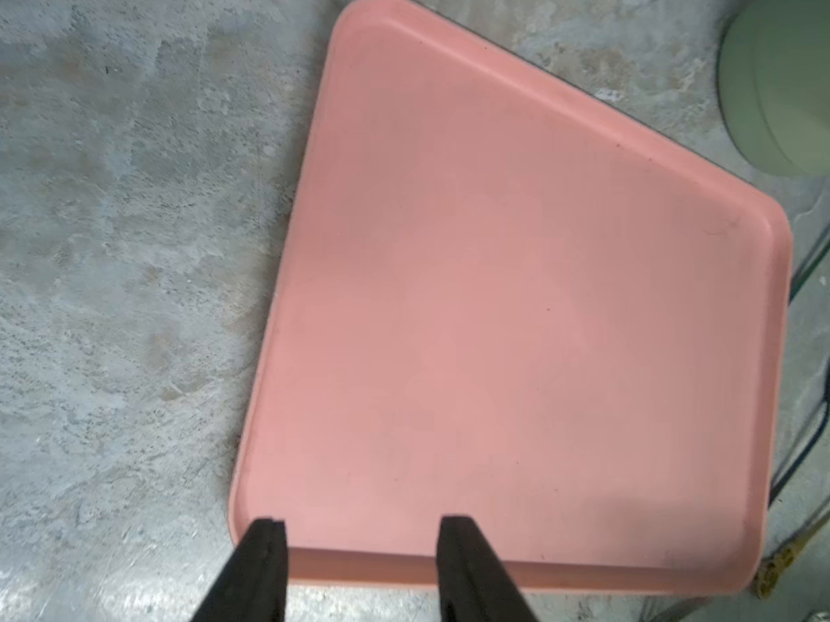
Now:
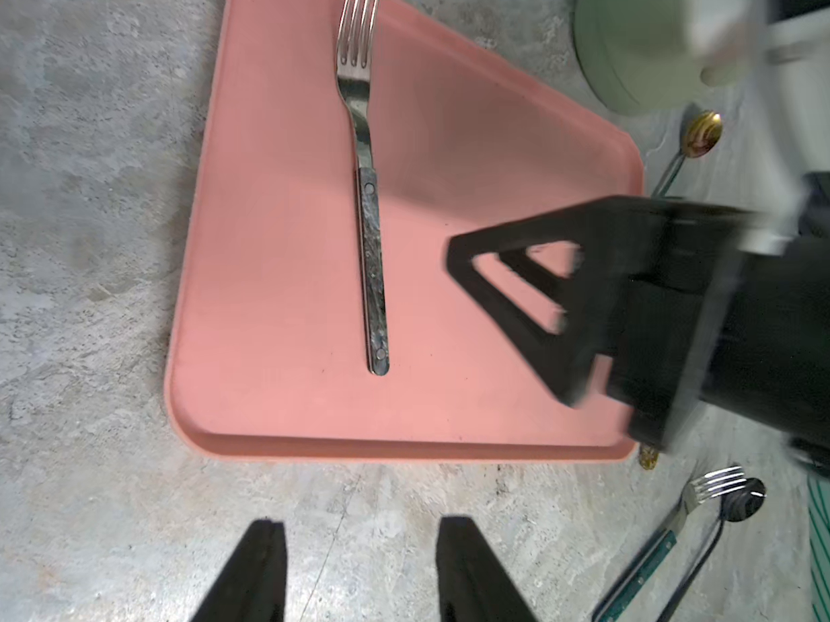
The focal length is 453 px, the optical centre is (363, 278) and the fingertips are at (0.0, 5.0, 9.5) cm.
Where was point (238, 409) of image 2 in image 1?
[303, 519]
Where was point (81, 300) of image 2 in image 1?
[152, 400]
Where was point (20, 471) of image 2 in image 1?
[83, 577]
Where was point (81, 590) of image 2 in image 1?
out of view
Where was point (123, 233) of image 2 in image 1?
[199, 328]
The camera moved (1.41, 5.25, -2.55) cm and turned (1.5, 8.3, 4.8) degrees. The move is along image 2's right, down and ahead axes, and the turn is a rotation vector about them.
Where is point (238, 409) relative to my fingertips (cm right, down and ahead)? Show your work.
In image 1: (303, 519)
Lens distortion: small
With the camera's turn undone = (303, 519) rotated by (-1.5, -8.3, -4.8) degrees = (255, 549)
Parallax in y = 549 - 409 = 140 px
Pixels from centre = 549 - 278 = 271 px
Depth = (focal length * move down - pixels from centre * move ahead) / parallax = (453 * 5.25 - 271 * (-2.55)) / 140 = (2378.25 - (-691.05)) / 140 = 3069.3 / 140 = 21.9 cm
Right of the camera ~ -6.1 cm
Down from the camera ~ 5.9 cm
Offset = (right, down, depth) - fingertips = (-6.1, 5.9, 21.9) - (0.0, 5.0, 9.5) = (-6.1, 0.9, 12.4) cm
Would closing now pinch that exact spot? no
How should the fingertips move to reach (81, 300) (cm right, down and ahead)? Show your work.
In image 1: (152, 400)
Lens distortion: small
With the camera's turn undone = (152, 400) rotated by (-1.5, -8.3, -4.8) degrees = (77, 445)
Parallax in y = 445 - 300 = 145 px
Pixels from centre = 445 - 278 = 167 px
Depth = (focal length * move down - pixels from centre * move ahead) / parallax = (453 * 5.25 - 167 * (-2.55)) / 145 = (2378.25 - (-425.85)) / 145 = 2804.1 / 145 = 19.3 cm
Right of the camera = (x - centre x) * depth / focal length = (81 - 363) * 19.3 / 453 = -12.0 cm
Down from the camera = (y - centre y) * depth / focal length = (300 - 278) * 19.3 / 453 = 0.9 cm
Offset = (right, down, depth) - fingertips = (-12.0, 0.9, 19.3) - (0.0, 5.0, 9.5) = (-12.0, -4.1, 9.8) cm
Would closing now pinch that exact spot? no
